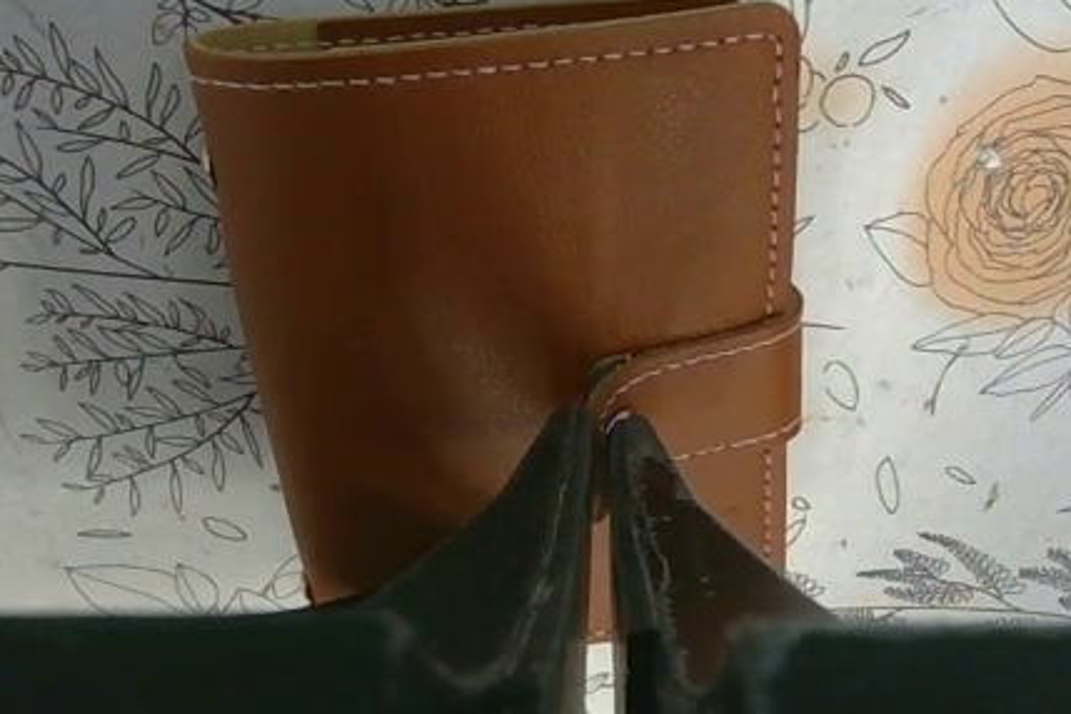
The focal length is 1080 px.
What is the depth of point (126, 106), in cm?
14.4
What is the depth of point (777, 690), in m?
0.034
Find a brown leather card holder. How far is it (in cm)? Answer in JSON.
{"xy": [505, 171], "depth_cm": 13.7}
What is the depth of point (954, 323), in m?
0.180
